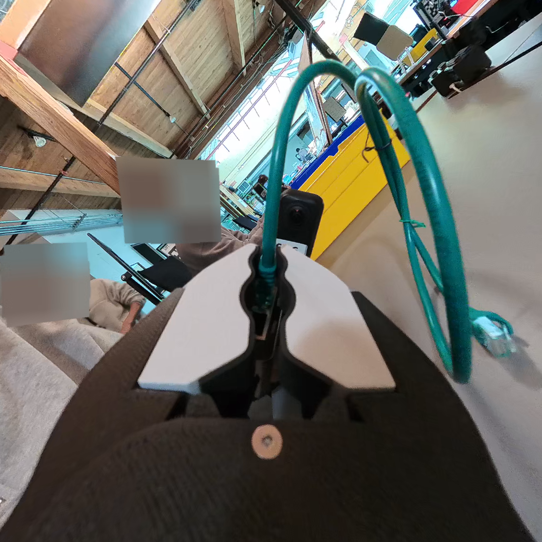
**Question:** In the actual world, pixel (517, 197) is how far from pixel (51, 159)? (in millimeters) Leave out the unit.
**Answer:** 4725

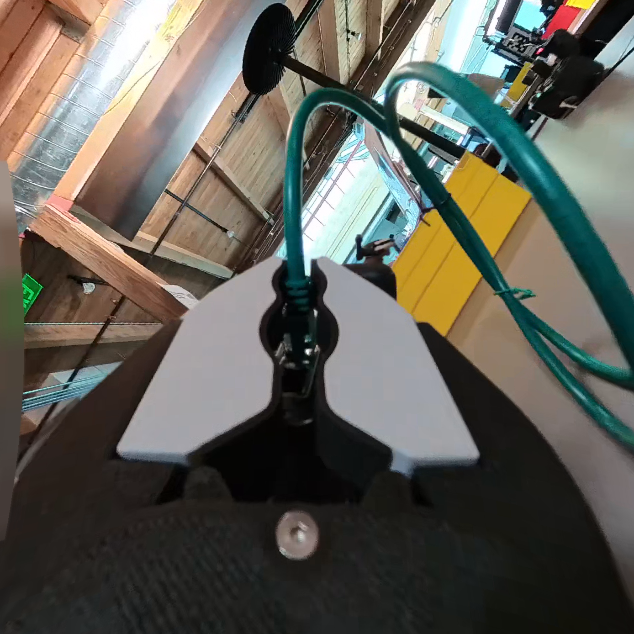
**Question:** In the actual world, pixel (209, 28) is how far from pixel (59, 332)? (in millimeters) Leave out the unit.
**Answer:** 3078

